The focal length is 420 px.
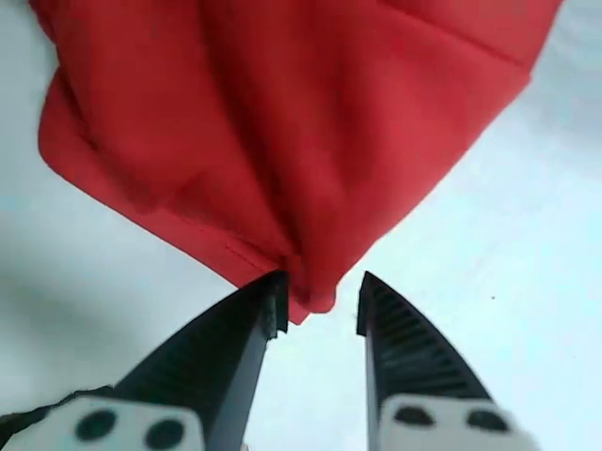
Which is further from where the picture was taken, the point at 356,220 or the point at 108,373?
the point at 108,373

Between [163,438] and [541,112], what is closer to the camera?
[163,438]

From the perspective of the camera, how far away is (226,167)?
13.9 centimetres

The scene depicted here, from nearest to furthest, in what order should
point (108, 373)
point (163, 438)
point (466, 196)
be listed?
point (163, 438) < point (466, 196) < point (108, 373)

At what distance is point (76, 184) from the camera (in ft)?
0.48

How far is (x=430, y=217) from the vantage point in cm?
15.0

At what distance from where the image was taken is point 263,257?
0.513 ft

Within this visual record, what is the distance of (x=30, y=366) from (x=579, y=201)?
8.89 inches

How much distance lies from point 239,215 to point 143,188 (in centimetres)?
3.4

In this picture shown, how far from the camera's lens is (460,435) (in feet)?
0.23

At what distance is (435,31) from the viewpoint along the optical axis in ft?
0.40

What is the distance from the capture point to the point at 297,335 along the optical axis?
0.17 m

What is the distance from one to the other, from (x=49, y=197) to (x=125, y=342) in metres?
0.07

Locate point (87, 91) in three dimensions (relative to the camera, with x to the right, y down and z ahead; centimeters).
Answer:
(-6.8, -4.1, 13.0)

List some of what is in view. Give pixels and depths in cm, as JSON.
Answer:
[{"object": "red shirt", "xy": [282, 122], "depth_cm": 12.8}]

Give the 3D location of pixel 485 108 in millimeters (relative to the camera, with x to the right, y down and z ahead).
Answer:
(55, -37, 133)

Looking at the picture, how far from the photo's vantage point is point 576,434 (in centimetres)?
19.3
